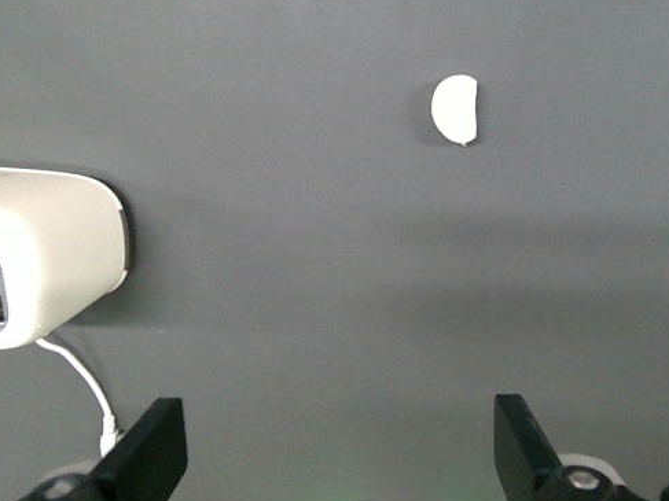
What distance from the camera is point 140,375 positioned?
0.661m

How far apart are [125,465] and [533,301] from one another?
52.3 cm

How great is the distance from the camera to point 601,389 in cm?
59.5

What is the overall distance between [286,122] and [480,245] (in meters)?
0.240

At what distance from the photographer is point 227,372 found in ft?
2.121

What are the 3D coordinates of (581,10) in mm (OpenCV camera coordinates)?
(234, -228, 476)

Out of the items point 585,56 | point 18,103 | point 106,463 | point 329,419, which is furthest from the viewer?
point 329,419

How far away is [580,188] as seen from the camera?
0.529m

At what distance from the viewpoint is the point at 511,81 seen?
19.90 inches

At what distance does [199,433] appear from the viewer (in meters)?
0.679

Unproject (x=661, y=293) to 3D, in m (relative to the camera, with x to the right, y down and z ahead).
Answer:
(0.355, 0.047, 0.552)

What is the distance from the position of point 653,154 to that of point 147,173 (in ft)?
1.722

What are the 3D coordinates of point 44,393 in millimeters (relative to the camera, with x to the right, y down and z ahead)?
(-356, 175, 688)

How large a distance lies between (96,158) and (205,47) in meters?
0.170

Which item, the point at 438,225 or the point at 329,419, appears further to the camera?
the point at 329,419

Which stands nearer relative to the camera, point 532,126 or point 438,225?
point 532,126

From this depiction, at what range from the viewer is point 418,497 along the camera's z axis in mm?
672

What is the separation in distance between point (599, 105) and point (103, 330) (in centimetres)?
60.0

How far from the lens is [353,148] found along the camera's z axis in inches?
21.48

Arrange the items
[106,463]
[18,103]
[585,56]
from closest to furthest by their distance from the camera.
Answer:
[106,463] < [585,56] < [18,103]

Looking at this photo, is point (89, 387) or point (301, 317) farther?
point (89, 387)

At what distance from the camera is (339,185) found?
1.835ft

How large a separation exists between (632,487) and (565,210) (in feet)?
1.203
